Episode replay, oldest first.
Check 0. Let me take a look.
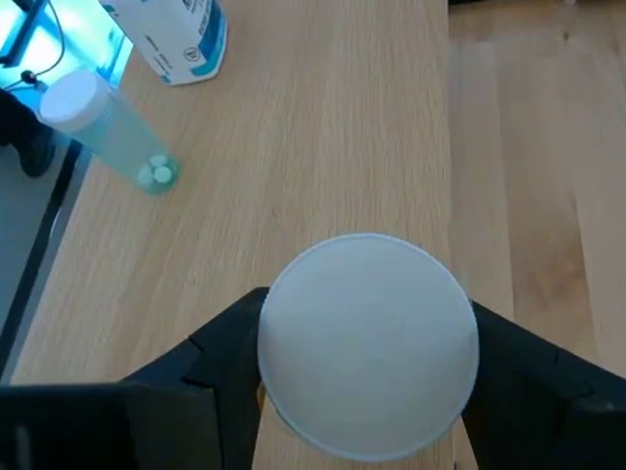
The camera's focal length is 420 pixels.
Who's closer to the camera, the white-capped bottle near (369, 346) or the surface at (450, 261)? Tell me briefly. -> Going with the white-capped bottle near (369, 346).
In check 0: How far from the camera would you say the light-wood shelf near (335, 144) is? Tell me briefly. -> Approximately 20.0 centimeters.
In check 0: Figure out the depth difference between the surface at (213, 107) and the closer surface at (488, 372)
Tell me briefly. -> Roughly 15.9 centimeters.
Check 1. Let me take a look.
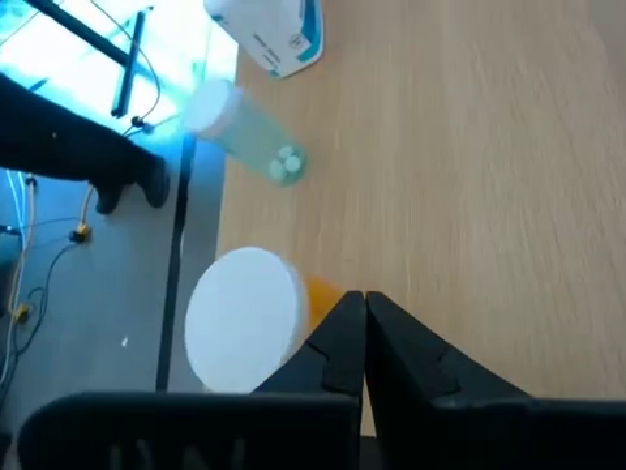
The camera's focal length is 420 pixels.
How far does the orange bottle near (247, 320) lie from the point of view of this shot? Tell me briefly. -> Around 13.2 centimeters.
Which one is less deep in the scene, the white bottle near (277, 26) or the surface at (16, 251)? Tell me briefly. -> Looks like the white bottle near (277, 26).
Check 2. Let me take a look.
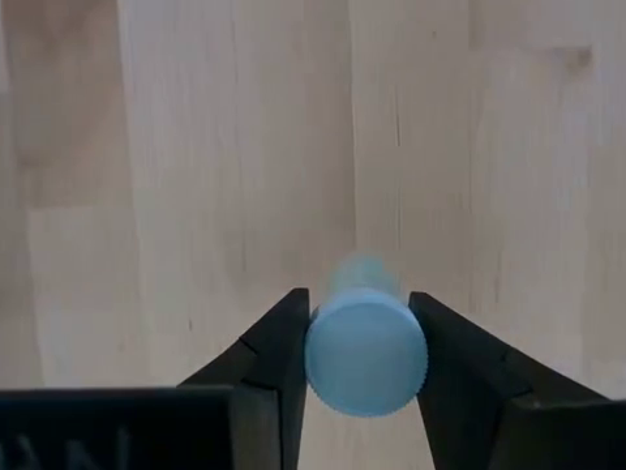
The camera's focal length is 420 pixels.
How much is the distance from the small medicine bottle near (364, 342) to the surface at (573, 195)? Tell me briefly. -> Looks like 13.1 centimeters.
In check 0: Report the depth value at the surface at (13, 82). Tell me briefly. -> About 204.3 centimeters from the camera.
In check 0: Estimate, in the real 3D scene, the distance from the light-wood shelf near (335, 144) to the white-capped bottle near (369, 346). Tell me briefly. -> About 13.2 centimeters, straight-line.
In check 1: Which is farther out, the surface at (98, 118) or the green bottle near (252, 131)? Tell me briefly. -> Looks like the surface at (98, 118).
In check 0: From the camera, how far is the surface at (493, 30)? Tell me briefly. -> Roughly 38.3 centimeters.
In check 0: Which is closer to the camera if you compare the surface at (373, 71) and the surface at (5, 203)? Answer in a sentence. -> The surface at (373, 71) is in front.
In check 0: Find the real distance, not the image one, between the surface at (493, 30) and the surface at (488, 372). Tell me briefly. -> Straight line: 39.8 centimeters.
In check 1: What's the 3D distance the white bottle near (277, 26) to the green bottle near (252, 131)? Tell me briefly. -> About 7.0 centimeters, straight-line.
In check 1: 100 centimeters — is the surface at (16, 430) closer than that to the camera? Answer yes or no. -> No.
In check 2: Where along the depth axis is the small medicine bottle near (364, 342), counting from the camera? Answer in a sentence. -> It's 8.5 centimeters away.
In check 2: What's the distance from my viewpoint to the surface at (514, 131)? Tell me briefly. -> Looks like 16.6 centimeters.
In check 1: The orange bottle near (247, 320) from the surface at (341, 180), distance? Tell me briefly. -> Best guess: 9.9 centimeters.
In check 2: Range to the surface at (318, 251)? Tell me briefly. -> 17.6 centimeters from the camera.
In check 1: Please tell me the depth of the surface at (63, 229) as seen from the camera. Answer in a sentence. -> That's 248.3 centimeters.
